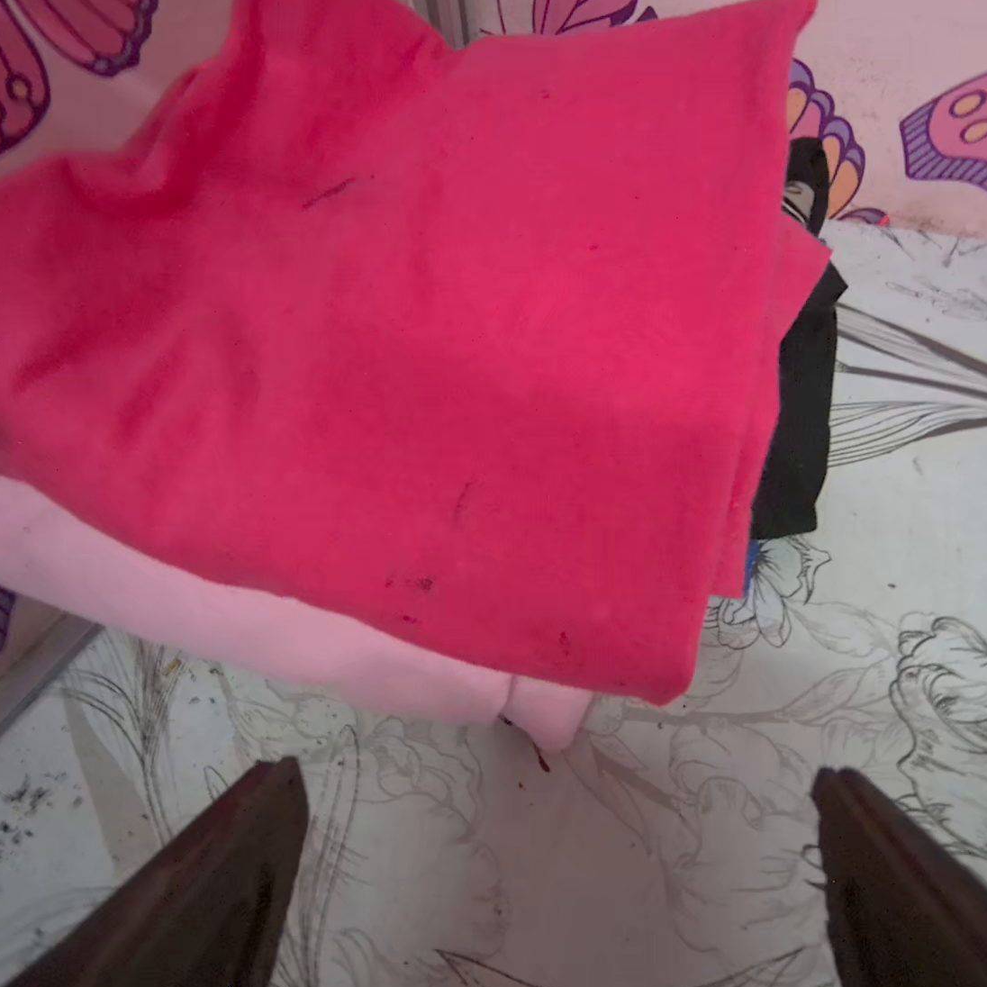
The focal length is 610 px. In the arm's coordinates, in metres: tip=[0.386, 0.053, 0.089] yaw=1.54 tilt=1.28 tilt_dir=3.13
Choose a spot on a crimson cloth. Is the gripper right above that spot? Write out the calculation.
Crimson cloth: at (366, 340)
Going straight down, the gripper lands at: (579, 921)
Offset right in the image ~ -0.050 m
Offset up in the image ~ 0.101 m
Image right, in the arm's axes = (cos(yaw), sin(yaw)) = (cos(1.54), sin(1.54)) = (0.031, 1.000)
Image up, in the arm's axes = (-sin(yaw), cos(yaw)) = (-1.000, 0.031)
Move = offset right * image right + offset up * image up = -0.050 * (0.031, 1.000) + 0.101 * (-1.000, 0.031) = (-0.103, -0.047) m
Goal = tip + move = (0.386, 0.053) + (-0.103, -0.047) = (0.283, 0.006) m
Length of the move = sqrt((-0.103)**2 + (-0.047)**2) = 0.113 m
Lined up (within 0.02 m)? 0.113 >= 0.02, so no
